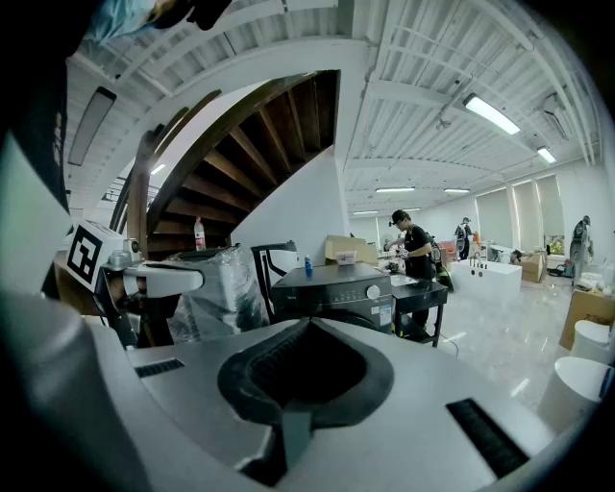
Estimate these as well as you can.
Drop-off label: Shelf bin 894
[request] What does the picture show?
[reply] It is a wide fisheye view of a bright white indoor workspace, with robot parts close to the camera and a person in dark clothes standing at a table.
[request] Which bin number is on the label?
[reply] The label gives bin number 894.
[request] Say the depth of the spot at pixel column 406, row 156. [meters]
[reply] 2.37 meters.
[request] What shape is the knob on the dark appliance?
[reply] The knob is round.
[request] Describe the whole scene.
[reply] A fisheye camera looks out over grey equipment with a dark opening into a large white room with a glossy floor and bright ceiling lights. A wooden staircase rises on the left, and a dark appliance with a round knob sits near the middle. Beyond it, a person in a cap and dark clothes is standing at a table.
